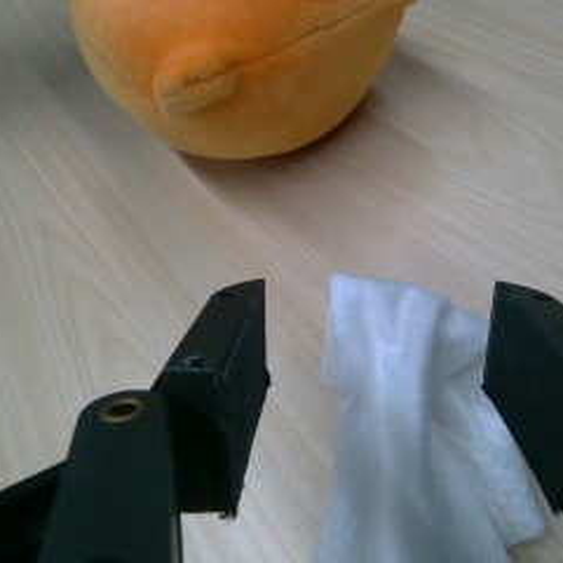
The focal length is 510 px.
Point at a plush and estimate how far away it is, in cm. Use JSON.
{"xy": [240, 76], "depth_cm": 17.5}
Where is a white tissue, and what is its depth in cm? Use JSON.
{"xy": [432, 500], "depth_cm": 12.6}
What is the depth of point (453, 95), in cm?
23.7
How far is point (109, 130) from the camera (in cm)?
28.6
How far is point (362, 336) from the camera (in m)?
0.14
